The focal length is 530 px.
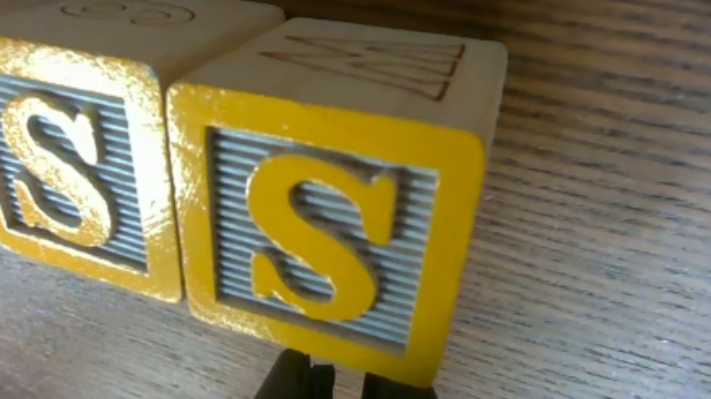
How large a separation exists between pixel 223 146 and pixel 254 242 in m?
0.011

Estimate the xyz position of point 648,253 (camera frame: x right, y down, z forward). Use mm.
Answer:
(40, 7, 76)

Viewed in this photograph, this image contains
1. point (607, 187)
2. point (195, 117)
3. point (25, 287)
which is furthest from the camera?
point (25, 287)

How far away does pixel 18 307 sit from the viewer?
13.0 centimetres

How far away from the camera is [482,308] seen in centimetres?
8.9

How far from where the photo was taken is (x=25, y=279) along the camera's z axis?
0.404 feet

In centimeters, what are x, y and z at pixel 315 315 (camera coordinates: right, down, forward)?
(-0.4, 1.2, 5.7)

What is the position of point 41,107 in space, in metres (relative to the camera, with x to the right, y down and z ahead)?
(-0.034, -0.010, 0.054)

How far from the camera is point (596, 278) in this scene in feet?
0.262

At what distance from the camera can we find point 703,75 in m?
0.063

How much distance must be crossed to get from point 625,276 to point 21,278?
0.129m

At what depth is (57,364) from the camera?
0.450 ft

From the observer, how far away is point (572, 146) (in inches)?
2.82

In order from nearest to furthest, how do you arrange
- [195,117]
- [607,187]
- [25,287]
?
[195,117]
[607,187]
[25,287]

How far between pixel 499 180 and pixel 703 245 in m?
0.027

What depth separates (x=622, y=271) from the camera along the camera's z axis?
3.08 inches

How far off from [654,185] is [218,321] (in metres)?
0.058

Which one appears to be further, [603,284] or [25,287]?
[25,287]

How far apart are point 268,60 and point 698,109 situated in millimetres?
51

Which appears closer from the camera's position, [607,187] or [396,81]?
[396,81]

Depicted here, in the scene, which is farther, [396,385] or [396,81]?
[396,385]

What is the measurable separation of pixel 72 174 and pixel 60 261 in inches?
0.60

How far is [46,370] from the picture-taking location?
14.1 cm
